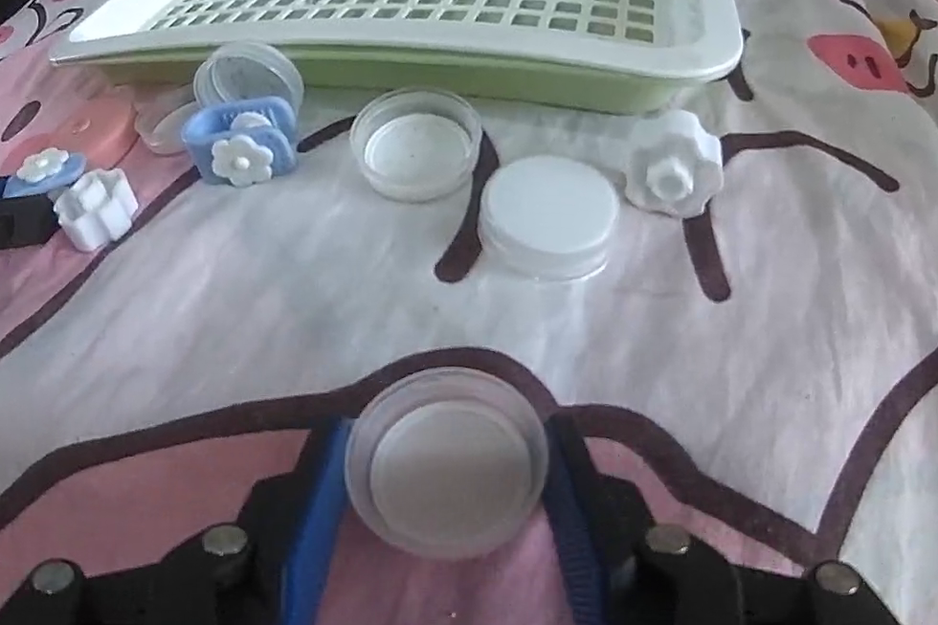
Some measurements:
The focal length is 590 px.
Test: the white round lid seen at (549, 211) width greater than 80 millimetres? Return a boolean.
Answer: false
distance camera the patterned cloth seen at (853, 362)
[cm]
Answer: about 12.3 centimetres
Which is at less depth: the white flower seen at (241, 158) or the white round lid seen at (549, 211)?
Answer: the white round lid
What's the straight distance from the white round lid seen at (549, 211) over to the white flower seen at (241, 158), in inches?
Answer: about 3.9 inches
